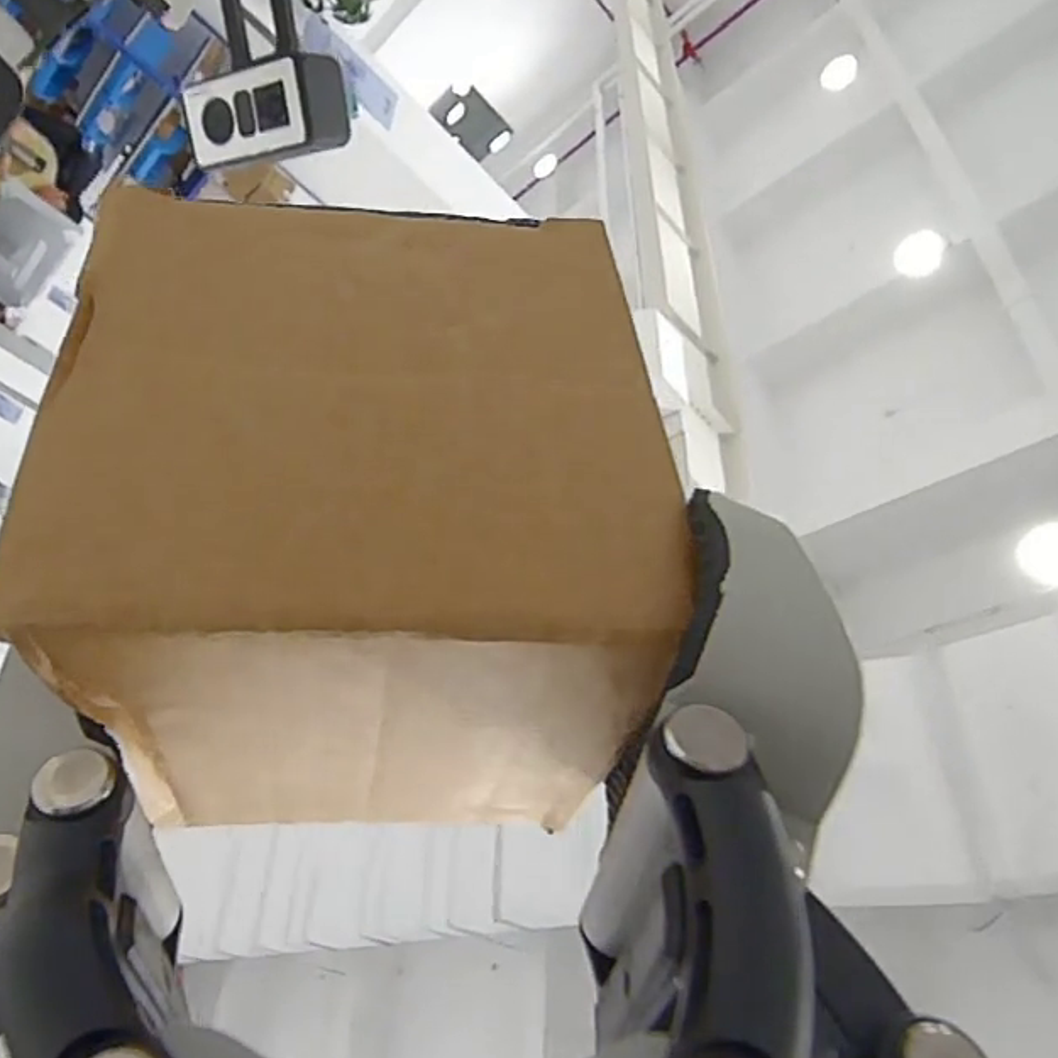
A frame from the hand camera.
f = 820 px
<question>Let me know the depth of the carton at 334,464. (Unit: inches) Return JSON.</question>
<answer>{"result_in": 3.9}</answer>
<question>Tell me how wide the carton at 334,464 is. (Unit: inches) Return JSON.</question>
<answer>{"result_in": 3.1}</answer>
